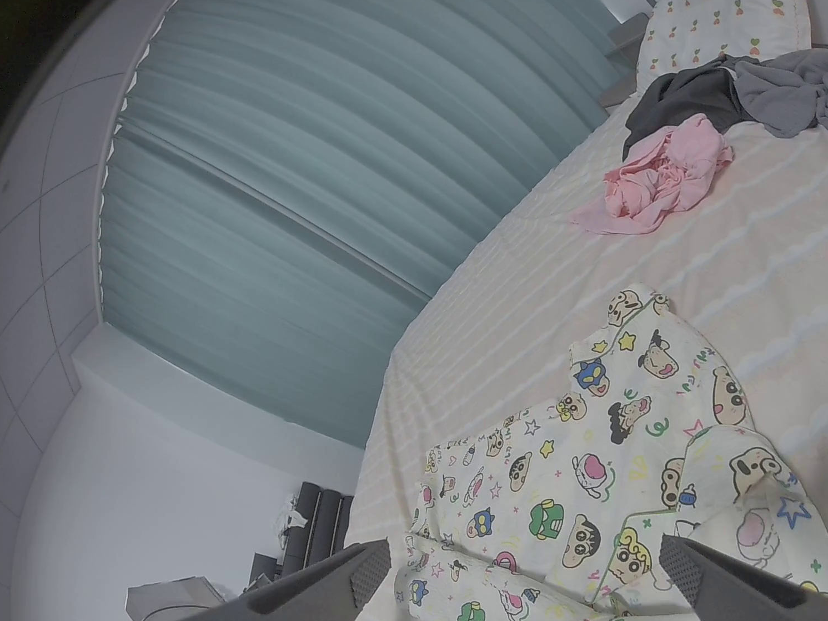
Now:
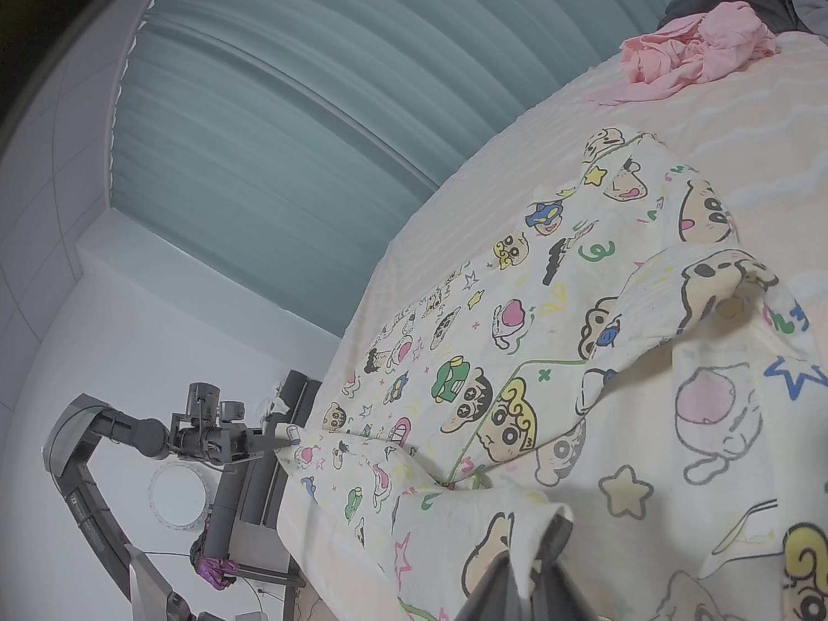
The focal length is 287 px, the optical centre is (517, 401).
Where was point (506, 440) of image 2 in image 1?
[631, 569]
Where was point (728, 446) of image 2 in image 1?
[765, 553]
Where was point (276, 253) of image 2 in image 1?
[277, 369]
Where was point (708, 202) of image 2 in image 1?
[729, 387]
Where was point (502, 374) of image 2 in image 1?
[605, 520]
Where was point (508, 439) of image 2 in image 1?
[633, 568]
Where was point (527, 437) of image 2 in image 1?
[645, 565]
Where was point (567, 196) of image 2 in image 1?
[604, 354]
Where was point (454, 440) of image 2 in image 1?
[580, 572]
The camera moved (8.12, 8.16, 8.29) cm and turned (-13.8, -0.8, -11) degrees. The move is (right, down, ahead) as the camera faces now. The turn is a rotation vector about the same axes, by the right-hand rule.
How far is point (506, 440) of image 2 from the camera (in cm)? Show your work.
Match in image 1: (631, 569)
Lens distortion: too large to triangulate
Depth ~ 15.6 cm
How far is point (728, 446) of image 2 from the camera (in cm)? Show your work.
Match in image 1: (765, 553)
Lens distortion: too large to triangulate
Depth ~ 8.2 cm
